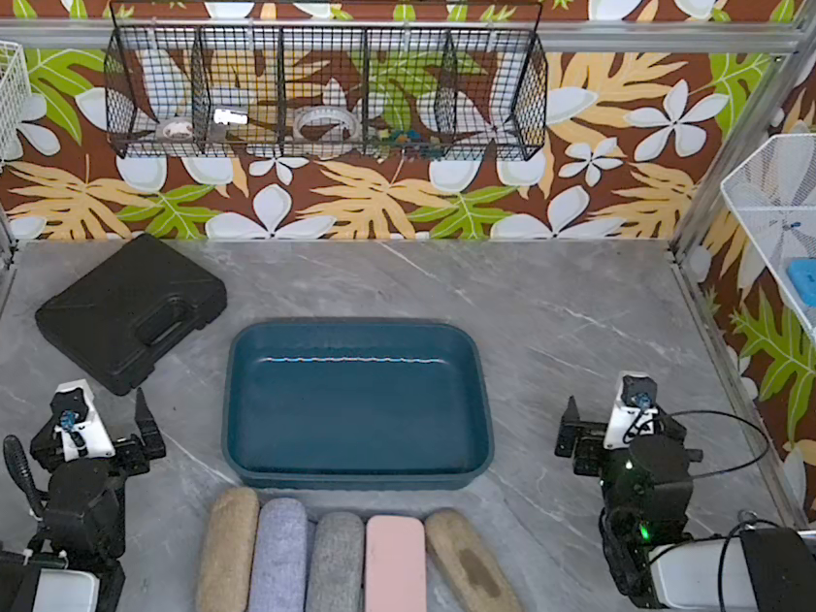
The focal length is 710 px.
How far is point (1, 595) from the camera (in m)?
0.48
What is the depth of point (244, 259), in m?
1.23
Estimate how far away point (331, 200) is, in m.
1.21
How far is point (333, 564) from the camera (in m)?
0.82
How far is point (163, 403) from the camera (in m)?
1.05
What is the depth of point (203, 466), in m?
0.97
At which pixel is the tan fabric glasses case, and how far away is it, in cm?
(230, 536), 83.8 cm
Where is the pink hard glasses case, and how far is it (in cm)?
(396, 544), 83.5 cm
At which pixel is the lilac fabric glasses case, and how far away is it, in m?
(277, 590), 0.798 m
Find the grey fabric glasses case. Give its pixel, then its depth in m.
(335, 580), 0.806 m
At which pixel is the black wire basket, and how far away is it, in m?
(201, 78), 0.978 m
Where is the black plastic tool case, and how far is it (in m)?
(113, 321), 1.058 m
